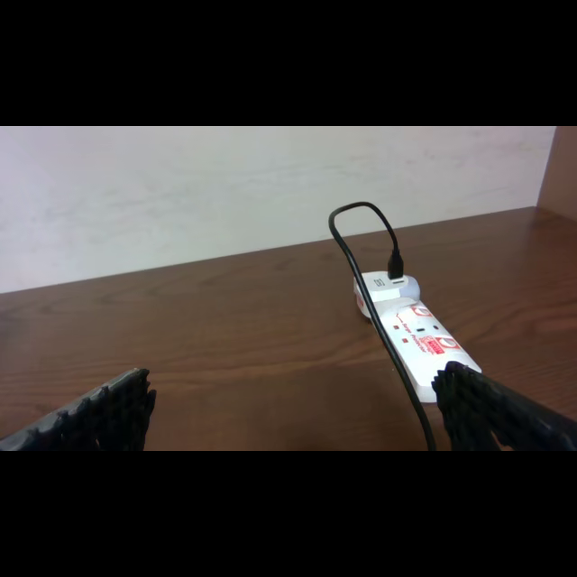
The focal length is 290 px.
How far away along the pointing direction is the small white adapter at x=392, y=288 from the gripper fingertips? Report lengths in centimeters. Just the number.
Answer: 23.1
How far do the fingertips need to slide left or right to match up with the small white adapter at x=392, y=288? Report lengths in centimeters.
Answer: right 12.0
